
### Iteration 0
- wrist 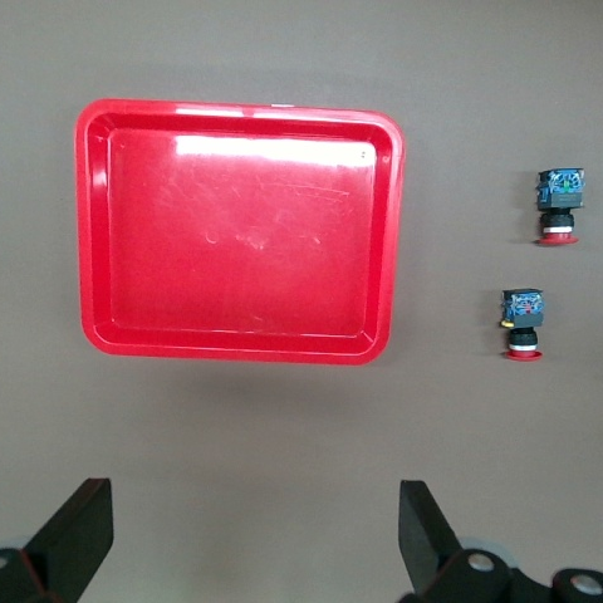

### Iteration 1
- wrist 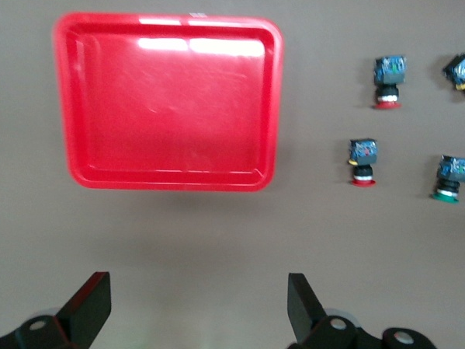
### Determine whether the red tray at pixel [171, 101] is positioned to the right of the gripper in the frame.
no

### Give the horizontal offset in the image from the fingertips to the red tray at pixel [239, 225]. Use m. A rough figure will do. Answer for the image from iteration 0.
left 0.04 m

